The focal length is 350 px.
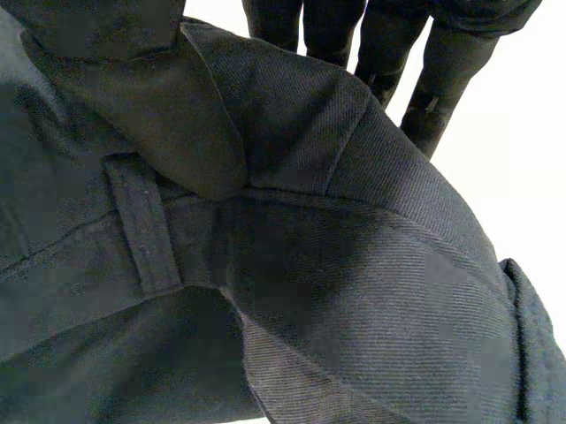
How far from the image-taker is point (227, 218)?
11.9cm

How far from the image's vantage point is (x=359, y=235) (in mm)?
97

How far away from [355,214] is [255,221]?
33mm

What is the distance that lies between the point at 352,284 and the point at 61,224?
8.9 cm

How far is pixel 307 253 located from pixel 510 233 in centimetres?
48.3

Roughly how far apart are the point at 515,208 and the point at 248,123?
48.7 centimetres

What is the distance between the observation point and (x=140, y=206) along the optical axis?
110 mm

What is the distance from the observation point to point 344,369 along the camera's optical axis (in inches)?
3.32

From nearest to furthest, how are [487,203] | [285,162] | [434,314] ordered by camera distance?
[434,314] → [285,162] → [487,203]

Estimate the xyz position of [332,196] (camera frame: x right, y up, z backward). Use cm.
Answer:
(1.6, 0.4, -10.3)

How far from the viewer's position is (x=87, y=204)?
109 millimetres

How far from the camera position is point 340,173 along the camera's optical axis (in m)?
0.104

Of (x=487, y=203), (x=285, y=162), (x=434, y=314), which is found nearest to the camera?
(x=434, y=314)

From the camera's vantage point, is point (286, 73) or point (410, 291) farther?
point (286, 73)

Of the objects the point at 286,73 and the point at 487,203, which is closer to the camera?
the point at 286,73

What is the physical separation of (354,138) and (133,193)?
0.230 ft

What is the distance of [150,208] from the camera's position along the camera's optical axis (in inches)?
4.35

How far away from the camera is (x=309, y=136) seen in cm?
10.6

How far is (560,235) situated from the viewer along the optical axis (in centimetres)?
45.0

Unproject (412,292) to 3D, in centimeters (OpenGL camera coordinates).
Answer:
(3.4, -2.1, -8.9)

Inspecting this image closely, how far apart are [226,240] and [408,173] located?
0.200 feet

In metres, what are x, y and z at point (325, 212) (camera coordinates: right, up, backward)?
(0.014, -0.001, -0.103)

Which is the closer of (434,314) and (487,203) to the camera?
(434,314)
